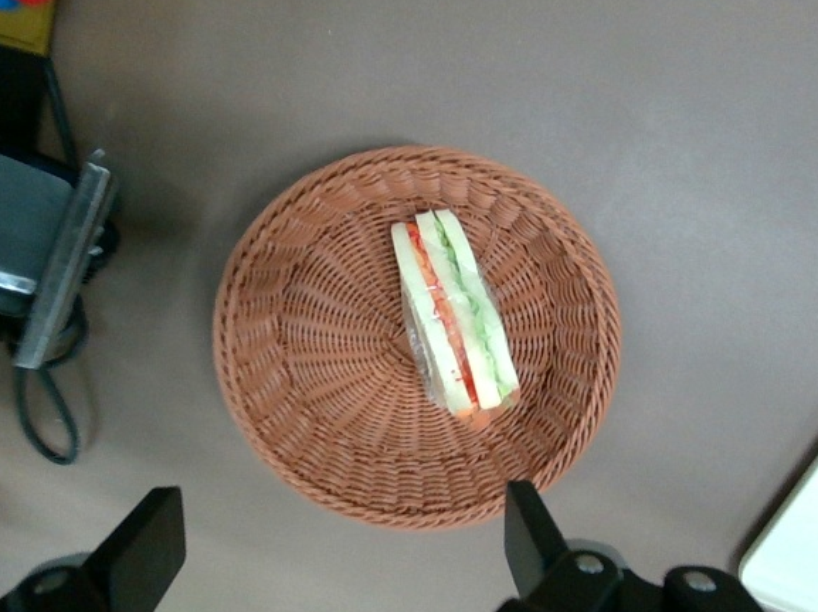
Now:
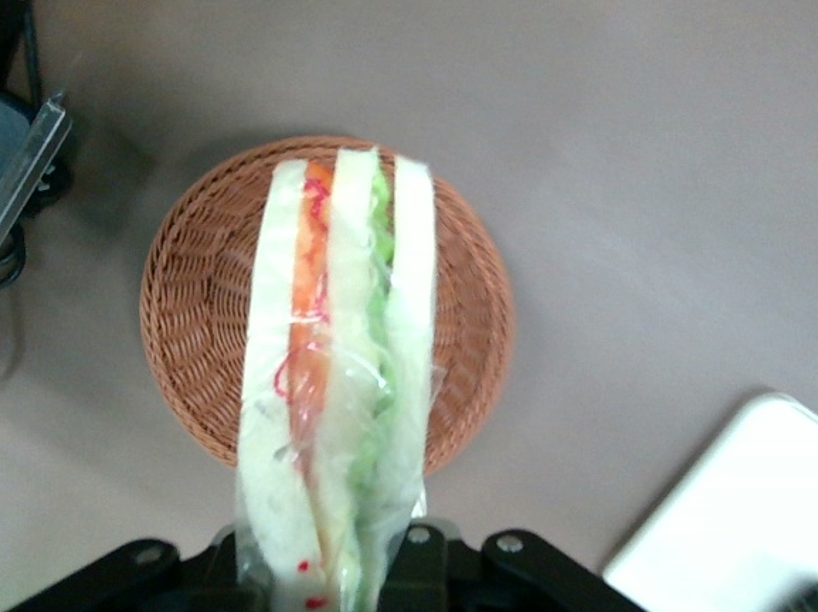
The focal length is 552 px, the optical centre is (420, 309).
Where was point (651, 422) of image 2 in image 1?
[774, 398]
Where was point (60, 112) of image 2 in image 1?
[103, 171]
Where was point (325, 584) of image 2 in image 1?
moved
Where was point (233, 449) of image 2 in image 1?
[333, 492]
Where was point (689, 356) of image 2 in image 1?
[811, 321]
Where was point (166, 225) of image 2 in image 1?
[231, 271]
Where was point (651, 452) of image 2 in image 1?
[778, 430]
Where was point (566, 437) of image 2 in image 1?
[681, 426]
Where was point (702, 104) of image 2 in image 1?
[799, 36]
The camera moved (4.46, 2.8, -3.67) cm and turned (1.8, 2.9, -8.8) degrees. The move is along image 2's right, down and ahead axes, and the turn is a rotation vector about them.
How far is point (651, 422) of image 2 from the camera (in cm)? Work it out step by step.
Same point in image 1: (774, 398)
Lens distortion: small
With the camera's turn undone = (774, 398) rotated by (-1.8, -2.9, 8.8) degrees = (720, 463)
Parallax in x = 720 − 651 = 69 px
Pixels from centre = 720 − 420 = 300 px
Depth = (focal length × move right − pixels from centre × move ahead) / parallax = (552 × 4.46 − 300 × (-3.67)) / 69 = (2461.92 − (-1101)) / 69 = 3562.92 / 69 = 51.6 cm
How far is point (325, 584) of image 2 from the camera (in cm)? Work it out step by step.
Same point in image 1: it moved, so can't triangulate
Depth ≈ 10.4 cm
